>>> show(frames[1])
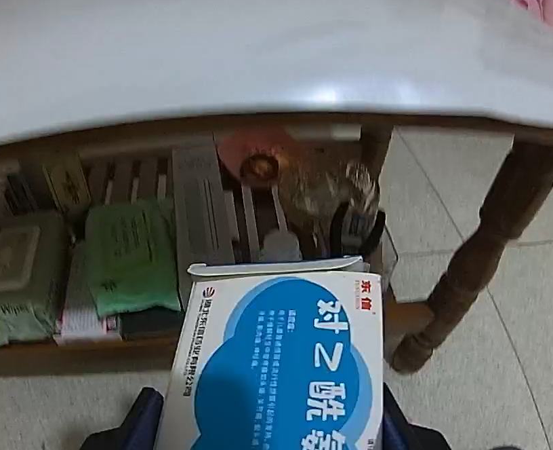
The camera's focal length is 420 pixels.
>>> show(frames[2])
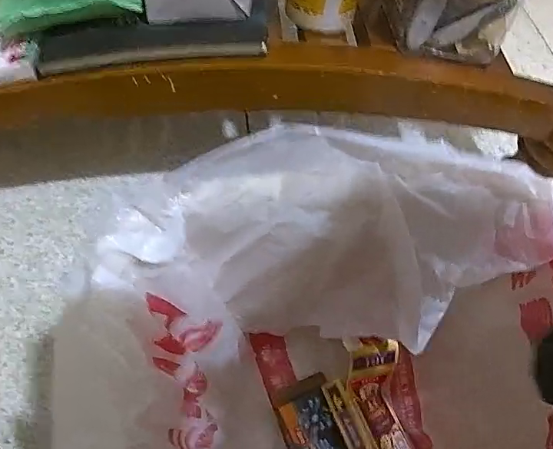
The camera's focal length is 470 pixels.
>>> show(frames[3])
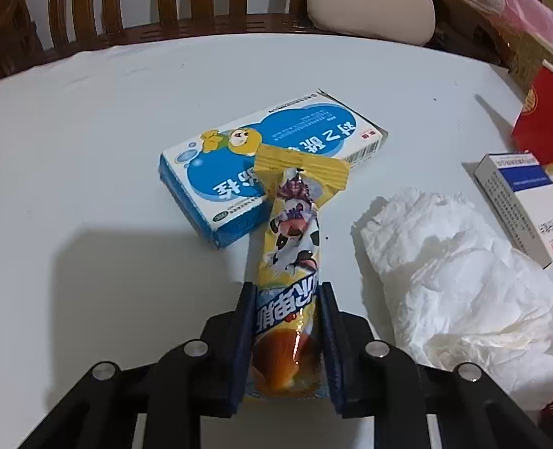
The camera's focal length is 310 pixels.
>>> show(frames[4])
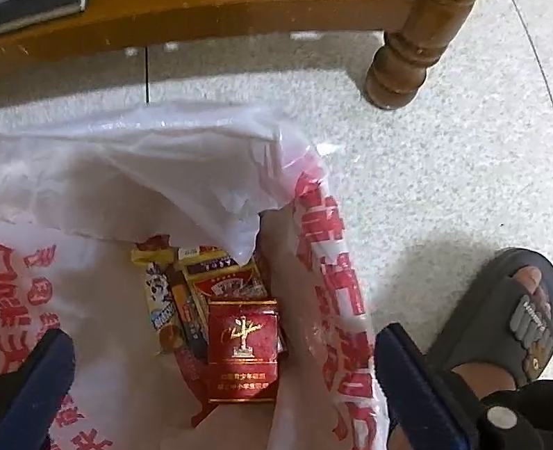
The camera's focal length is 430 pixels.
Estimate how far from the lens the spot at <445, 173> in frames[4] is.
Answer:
around 42.8 centimeters
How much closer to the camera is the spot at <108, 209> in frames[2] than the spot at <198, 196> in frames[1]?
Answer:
8.9 centimeters
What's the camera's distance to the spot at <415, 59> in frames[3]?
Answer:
around 27.8 centimeters
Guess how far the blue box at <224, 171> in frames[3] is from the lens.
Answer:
around 14.4 centimeters
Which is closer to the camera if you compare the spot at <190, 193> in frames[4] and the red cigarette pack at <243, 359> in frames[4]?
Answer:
the spot at <190, 193> in frames[4]
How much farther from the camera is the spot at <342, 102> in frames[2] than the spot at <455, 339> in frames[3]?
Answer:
22.7 centimeters
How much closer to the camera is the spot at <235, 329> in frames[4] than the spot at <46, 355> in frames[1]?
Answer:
10.7 centimeters
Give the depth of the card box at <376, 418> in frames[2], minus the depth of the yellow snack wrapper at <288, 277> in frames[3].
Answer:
21.4 centimeters
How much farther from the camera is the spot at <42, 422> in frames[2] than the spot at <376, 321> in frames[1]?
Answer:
22.6 centimeters
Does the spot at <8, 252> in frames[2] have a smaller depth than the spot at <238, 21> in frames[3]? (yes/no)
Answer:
yes
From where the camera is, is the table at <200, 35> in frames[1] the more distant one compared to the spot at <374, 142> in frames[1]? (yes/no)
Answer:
no
